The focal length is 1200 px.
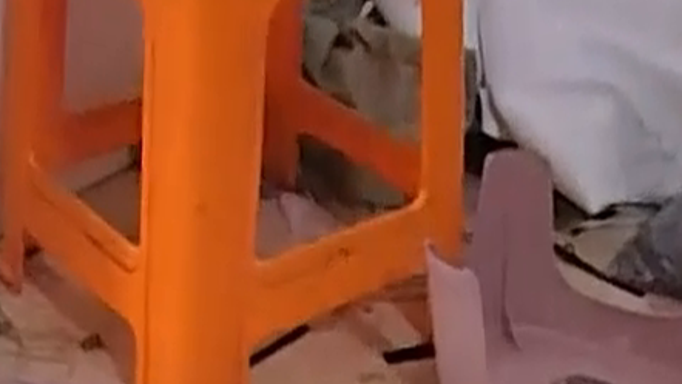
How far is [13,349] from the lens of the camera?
1.068 m

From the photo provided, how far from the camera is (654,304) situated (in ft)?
4.053

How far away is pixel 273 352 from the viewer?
3.724 ft

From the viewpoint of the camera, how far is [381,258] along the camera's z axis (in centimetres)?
107.1

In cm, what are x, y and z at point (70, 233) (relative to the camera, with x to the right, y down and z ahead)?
(-23.7, 3.6, 103.7)

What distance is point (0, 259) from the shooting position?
1.122 metres

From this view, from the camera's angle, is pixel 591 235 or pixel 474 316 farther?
pixel 591 235

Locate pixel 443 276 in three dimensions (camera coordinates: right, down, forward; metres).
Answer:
(0.081, 0.068, 0.974)

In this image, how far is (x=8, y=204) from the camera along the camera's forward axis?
1082mm

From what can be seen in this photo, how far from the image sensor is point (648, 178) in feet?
4.489

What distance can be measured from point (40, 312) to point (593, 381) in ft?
1.633

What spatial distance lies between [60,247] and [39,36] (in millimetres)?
188

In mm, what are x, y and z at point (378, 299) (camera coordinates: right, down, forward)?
(35, 101, 1135)

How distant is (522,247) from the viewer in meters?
1.326

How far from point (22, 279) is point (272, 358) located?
24.6 centimetres

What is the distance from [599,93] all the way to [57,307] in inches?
23.95

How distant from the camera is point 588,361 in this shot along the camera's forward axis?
1100 mm

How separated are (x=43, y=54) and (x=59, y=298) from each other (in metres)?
0.223

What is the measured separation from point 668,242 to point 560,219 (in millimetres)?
117
